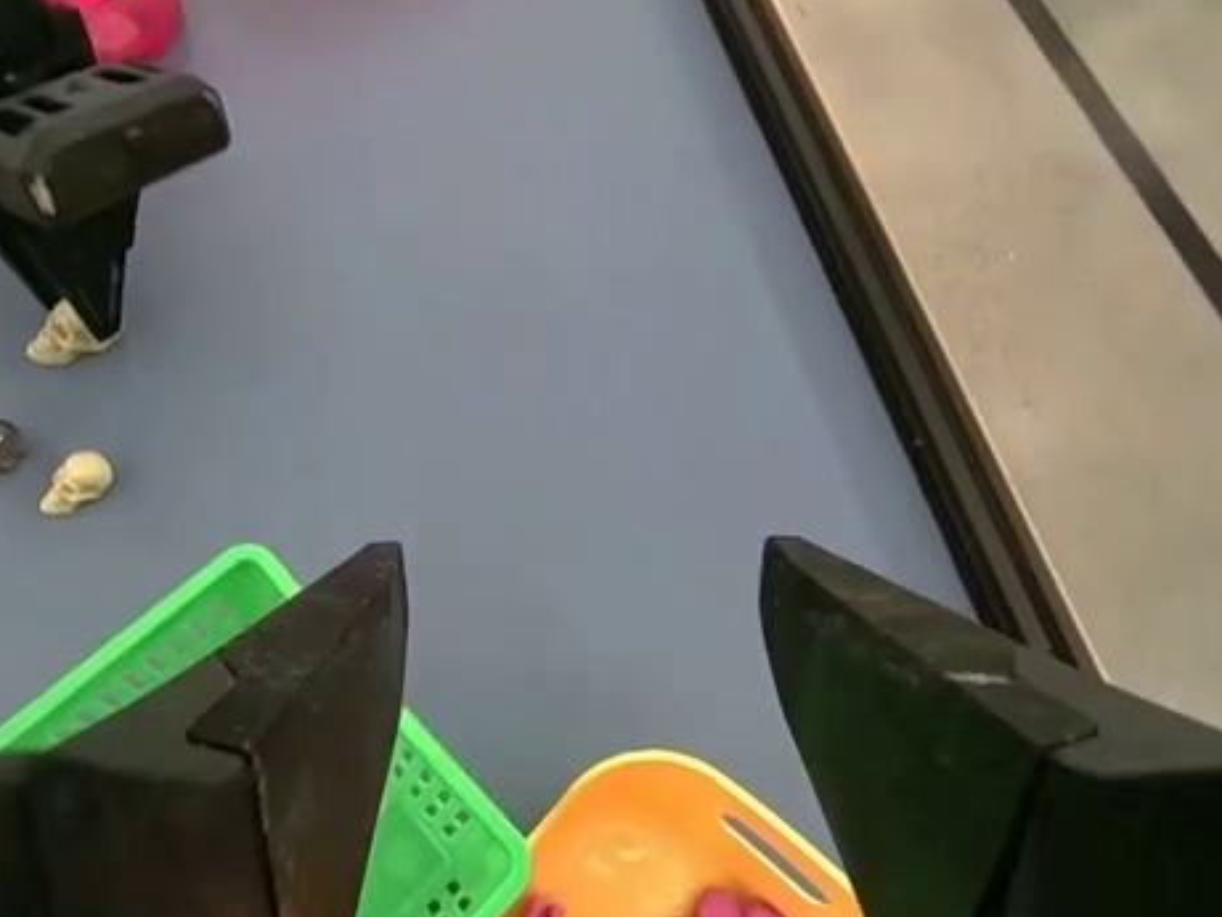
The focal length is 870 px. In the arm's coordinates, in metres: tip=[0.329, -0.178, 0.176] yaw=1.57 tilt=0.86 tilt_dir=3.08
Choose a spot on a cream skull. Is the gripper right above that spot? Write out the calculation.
Cream skull: at (83, 478)
Going straight down, the gripper lands at: (490, 777)
Error right in the picture ~ -0.135 m
Error up in the picture ~ 0.087 m
Picture right, in the arm's axes = (cos(yaw), sin(yaw)) = (cos(1.57), sin(1.57)) = (0.001, 1.000)
Picture up, in the arm's axes = (-sin(yaw), cos(yaw)) = (-1.000, 0.001)
Move = error right * picture right + error up * picture up = -0.135 * (0.001, 1.000) + 0.087 * (-1.000, 0.001) = (-0.087, -0.135) m
New position = tip + move = (0.329, -0.178) + (-0.087, -0.135) = (0.242, -0.313) m
Length of the move = sqrt((-0.087)**2 + (-0.135)**2) = 0.161 m
Lined up (within 0.02 m)? 0.161 >= 0.02, so no
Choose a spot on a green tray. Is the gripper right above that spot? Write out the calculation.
Green tray: at (446, 860)
Going straight down, the gripper lands at: (490, 777)
Error right in the picture ~ -0.013 m
Error up in the picture ~ -0.023 m
Picture right, in the arm's axes = (cos(yaw), sin(yaw)) = (cos(1.57), sin(1.57)) = (0.001, 1.000)
Picture up, in the arm's axes = (-sin(yaw), cos(yaw)) = (-1.000, 0.001)
Move = error right * picture right + error up * picture up = -0.013 * (0.001, 1.000) + (-0.023) * (-1.000, 0.001) = (0.023, -0.013) m
New position = tip + move = (0.329, -0.178) + (0.023, -0.013) = (0.352, -0.191) m
Length of the move = sqrt(0.023**2 + (-0.013)**2) = 0.026 m
Lined up (within 0.02 m)? 0.026 >= 0.02, so no
